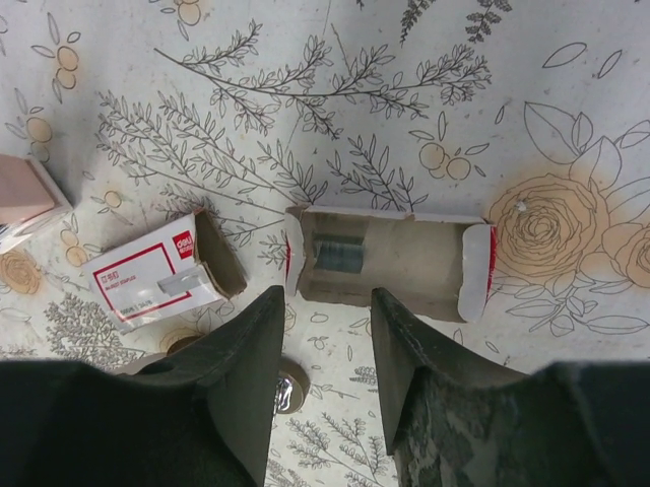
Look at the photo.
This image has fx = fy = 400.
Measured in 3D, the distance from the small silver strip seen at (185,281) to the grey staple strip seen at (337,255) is 0.065 meters.
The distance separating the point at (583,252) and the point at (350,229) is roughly 0.085 meters.
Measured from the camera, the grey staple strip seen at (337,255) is 0.160 meters away.
